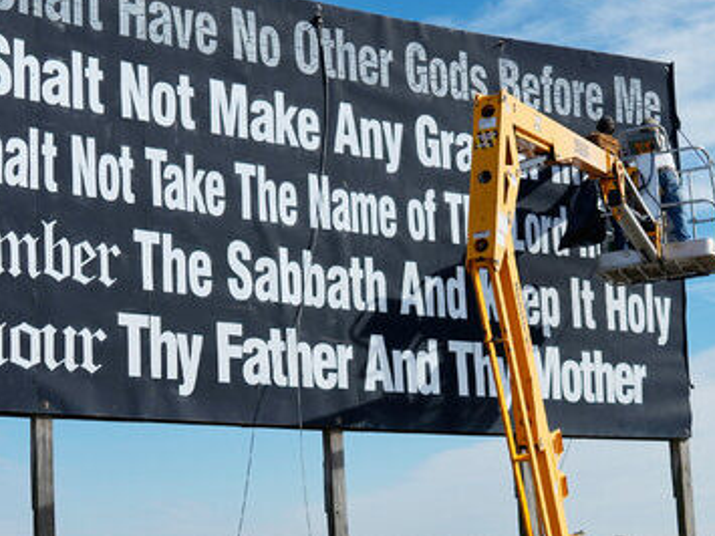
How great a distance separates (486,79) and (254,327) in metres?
3.77

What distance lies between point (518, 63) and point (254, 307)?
410 centimetres

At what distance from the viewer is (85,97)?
1057 cm

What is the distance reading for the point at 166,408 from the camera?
10404 millimetres

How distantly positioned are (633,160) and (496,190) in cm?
271

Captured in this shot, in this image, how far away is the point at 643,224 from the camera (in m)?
11.9

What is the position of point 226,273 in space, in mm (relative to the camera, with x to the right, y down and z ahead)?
(-1037, 47, 10902)

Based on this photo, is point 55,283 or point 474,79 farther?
point 474,79

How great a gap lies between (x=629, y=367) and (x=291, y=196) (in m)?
4.03

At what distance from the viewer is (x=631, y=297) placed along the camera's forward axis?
43.5 feet

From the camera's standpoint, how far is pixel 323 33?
11973 millimetres

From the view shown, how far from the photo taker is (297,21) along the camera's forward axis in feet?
38.9

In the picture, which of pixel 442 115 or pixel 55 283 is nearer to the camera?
pixel 55 283

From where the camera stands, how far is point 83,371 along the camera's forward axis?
1010 centimetres

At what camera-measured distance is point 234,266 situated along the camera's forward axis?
10.9 metres

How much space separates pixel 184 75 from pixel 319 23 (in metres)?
1.51

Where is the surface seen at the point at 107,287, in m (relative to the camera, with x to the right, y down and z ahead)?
(-1.87, 0.15, 10.33)

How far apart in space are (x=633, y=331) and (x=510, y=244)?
141 inches

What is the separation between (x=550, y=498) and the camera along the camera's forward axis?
992 cm

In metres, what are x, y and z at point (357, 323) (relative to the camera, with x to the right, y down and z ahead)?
(0.01, 0.48, 11.48)
